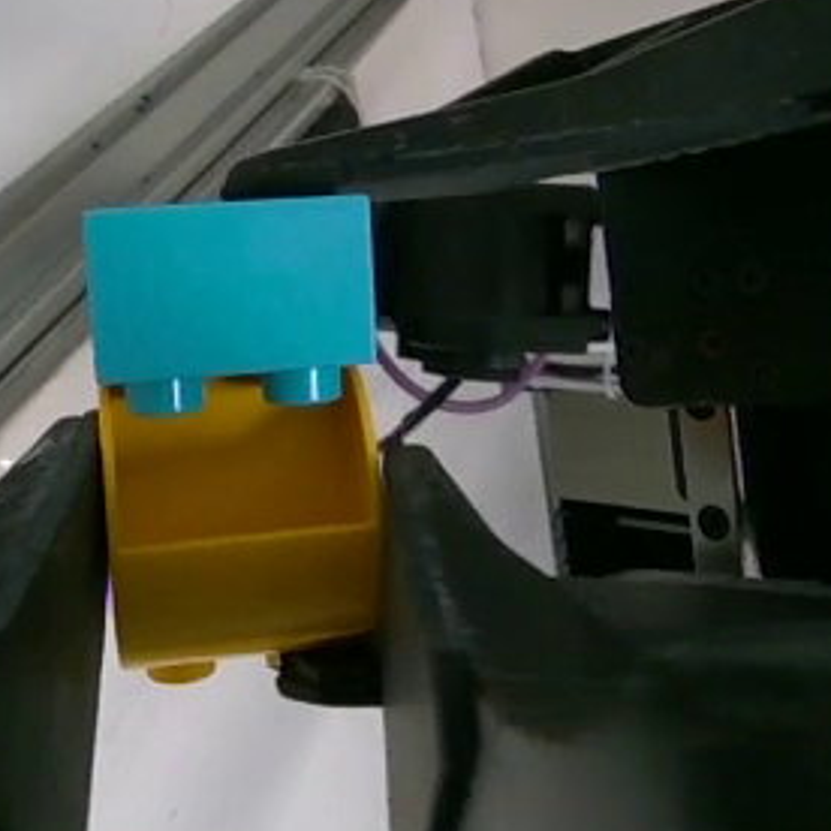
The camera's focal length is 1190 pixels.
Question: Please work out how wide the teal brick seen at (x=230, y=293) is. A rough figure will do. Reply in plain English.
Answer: Maybe 2 cm.

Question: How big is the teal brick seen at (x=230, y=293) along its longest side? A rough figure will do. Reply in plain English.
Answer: Roughly 3 cm.

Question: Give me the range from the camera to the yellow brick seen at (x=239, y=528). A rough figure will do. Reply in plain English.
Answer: That's 14 cm.

